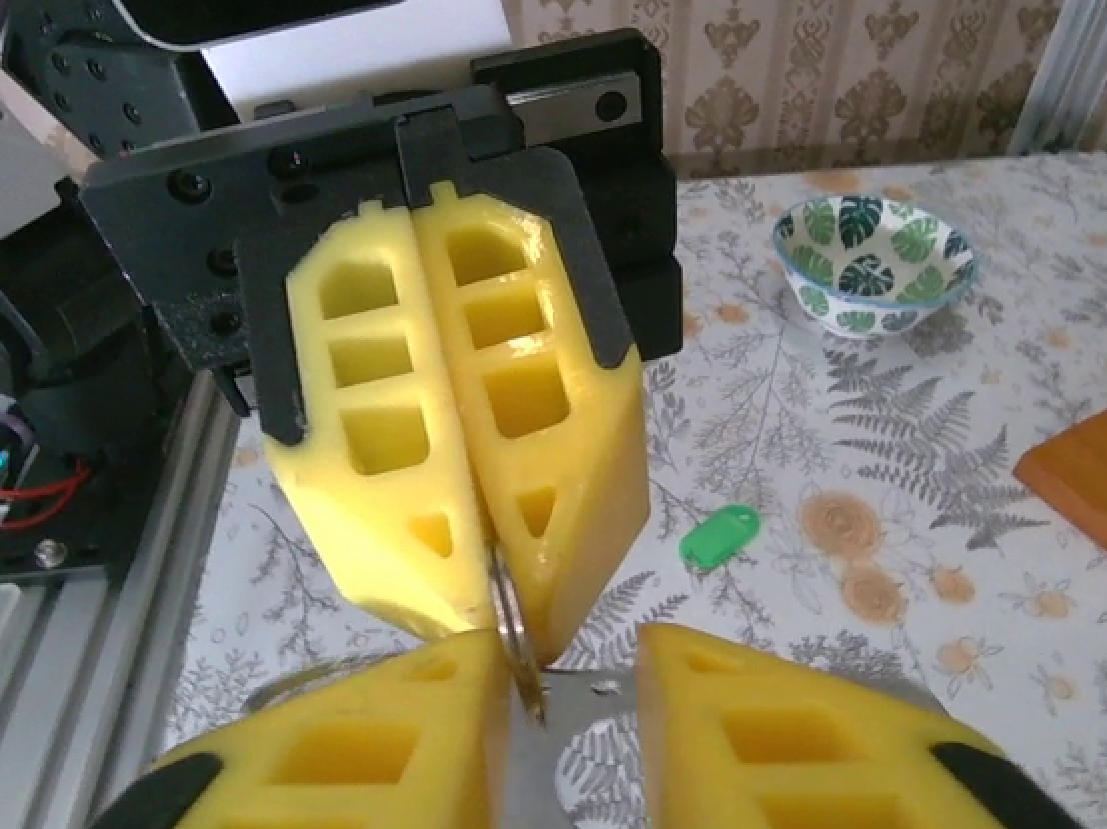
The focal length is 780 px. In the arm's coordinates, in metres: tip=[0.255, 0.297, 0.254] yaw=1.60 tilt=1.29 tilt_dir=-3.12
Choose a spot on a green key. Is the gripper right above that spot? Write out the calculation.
Green key: pixel (728, 528)
Going straight down, the gripper lands at: (573, 664)
Gap right in the image: about 0.085 m
Gap up in the image: about 0.196 m
Image right, in the arm's axes = (cos(yaw), sin(yaw)) = (cos(1.60), sin(1.60)) = (-0.029, 1.000)
Image up, in the arm's axes = (-sin(yaw), cos(yaw)) = (-1.000, -0.029)
Move = gap right * image right + gap up * image up = 0.085 * (-0.029, 1.000) + 0.196 * (-1.000, -0.029) = (-0.198, 0.079) m
Goal = tip + move = (0.255, 0.297) + (-0.198, 0.079) = (0.057, 0.376) m
Distance to move = sqrt((-0.198)^2 + 0.079^2) = 0.213 m
Lined up (within 0.02 m)? 0.213 >= 0.02, so no
